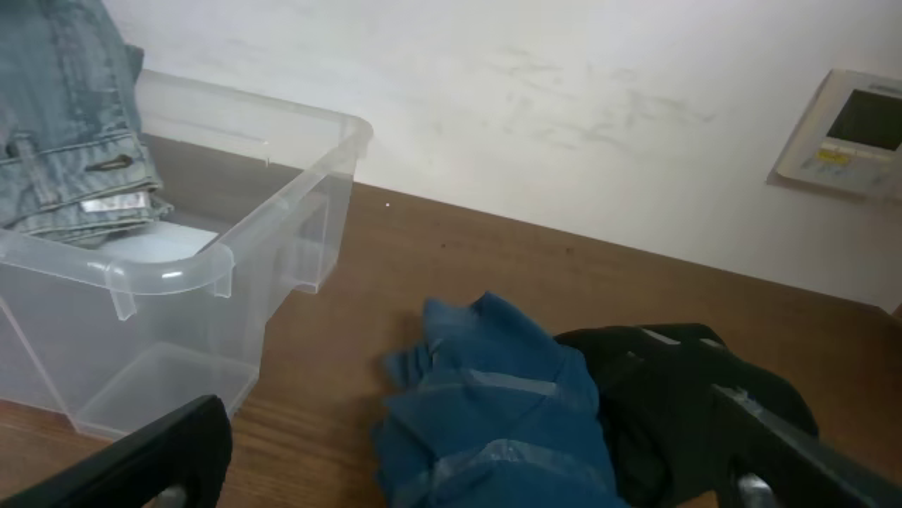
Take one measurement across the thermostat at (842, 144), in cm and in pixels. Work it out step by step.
Physical size ≈ 13.1 cm
Opposite edges: (834, 188), (857, 72)
Apparent size = √((857 − 834)² + (188 − 72)²) = 118 px
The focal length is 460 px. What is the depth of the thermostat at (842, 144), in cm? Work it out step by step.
Depth = focal length × physical size ÷ apparent size = 460 × 13.1 ÷ 118 = 51.1 cm
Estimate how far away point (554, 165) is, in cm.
59.2
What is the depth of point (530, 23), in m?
0.516
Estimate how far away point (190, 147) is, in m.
0.437
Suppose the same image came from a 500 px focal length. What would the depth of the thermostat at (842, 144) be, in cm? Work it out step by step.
Depth = focal length × physical size ÷ apparent size = 500 × 13.1 ÷ 118 = 55.5 cm
